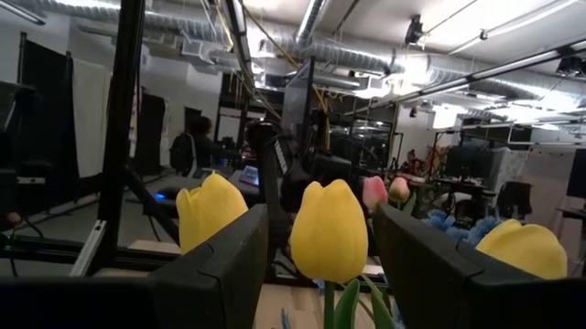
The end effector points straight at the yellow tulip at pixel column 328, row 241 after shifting 4 millimetres to the right and 21 millimetres down.
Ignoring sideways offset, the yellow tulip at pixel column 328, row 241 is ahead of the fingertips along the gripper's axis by 14 millimetres.
